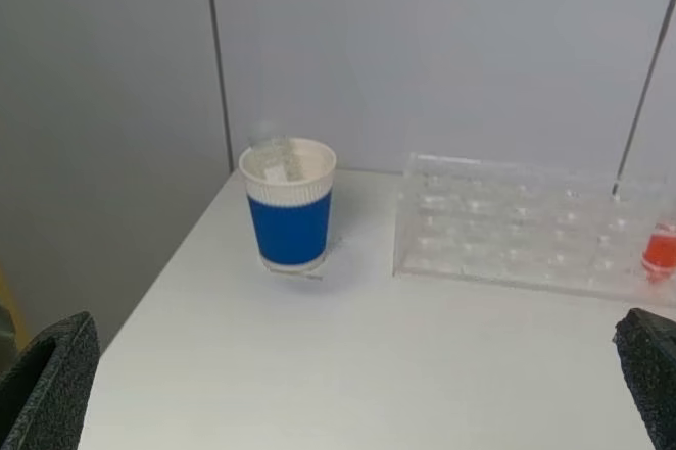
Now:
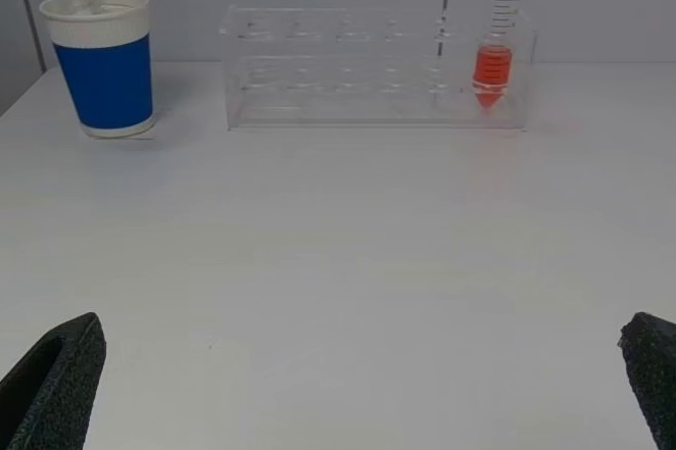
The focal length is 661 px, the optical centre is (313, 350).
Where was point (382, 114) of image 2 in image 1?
[543, 276]
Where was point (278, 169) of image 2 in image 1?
[434, 338]
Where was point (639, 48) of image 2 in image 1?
out of view
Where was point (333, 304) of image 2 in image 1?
out of view
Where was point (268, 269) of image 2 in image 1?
out of view
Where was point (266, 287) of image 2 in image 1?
out of view
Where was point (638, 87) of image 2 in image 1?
out of view
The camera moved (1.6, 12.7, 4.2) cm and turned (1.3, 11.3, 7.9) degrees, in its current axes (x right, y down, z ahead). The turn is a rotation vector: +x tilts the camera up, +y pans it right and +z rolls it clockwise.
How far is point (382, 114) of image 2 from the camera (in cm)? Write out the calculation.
Same point in image 1: (543, 276)
Lens distortion: small
Without the rotation = (543, 276) rotated by (-1.3, -11.3, -7.9) degrees = (394, 273)
Parallax in y = 273 − 114 = 159 px
Pixels from centre = 273 − 350 = -77 px
Depth = (focal length × move down − pixels from centre × move ahead) ÷ parallax = (661 × 12.7 − (-77) × 4.2) ÷ 159 = (8394.7 − (-323.4)) ÷ 159 = 8718.1 ÷ 159 = 54.8 cm
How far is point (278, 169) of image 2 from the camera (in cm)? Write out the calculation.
Same point in image 1: (434, 338)
Lens distortion: small
Without the rotation = (434, 338) rotated by (-1.3, -11.3, -7.9) degrees = (301, 346)
Parallax in y = 346 − 169 = 177 px
Pixels from centre = 346 − 350 = -4 px
Depth = (focal length × move down − pixels from centre × move ahead) ÷ parallax = (661 × 12.7 − (-4) × 4.2) ÷ 177 = (8394.7 − (-16.8)) ÷ 177 = 8411.5 ÷ 177 = 47.5 cm
